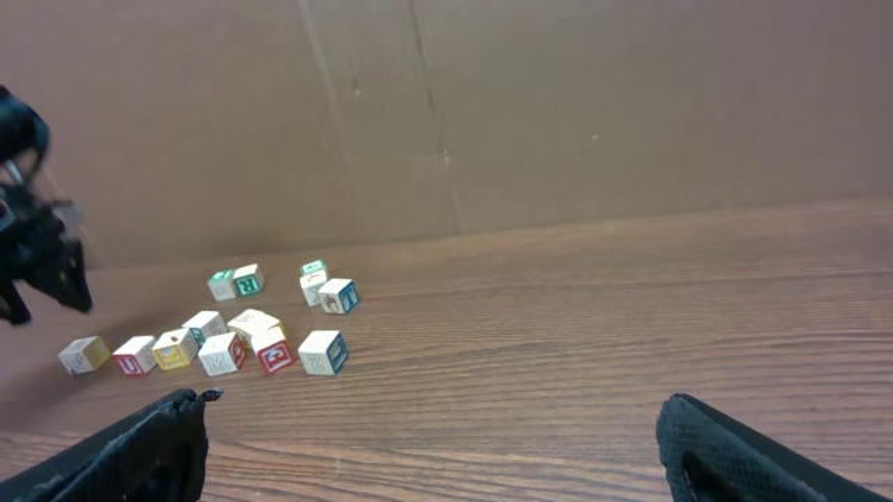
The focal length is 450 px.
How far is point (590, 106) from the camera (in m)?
0.54
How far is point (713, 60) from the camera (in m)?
0.49
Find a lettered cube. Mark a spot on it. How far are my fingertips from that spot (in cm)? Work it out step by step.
Where the fingertips would meet: pixel (441, 415), depth ≈ 9.5 cm
Lettered cube: pixel (134, 357), depth ≈ 47.7 cm
Forward = object depth - fingertip depth = 47.7 - 9.5 = 38.2 cm
Right of the fingertips ≈ -32.7 cm
Down from the fingertips ≈ 8.1 cm
Straight-line distance = √(forward² + right² + down²) = √(38.2² + (-32.7)² + 8.1²) = 50.9 cm
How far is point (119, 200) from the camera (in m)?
0.81
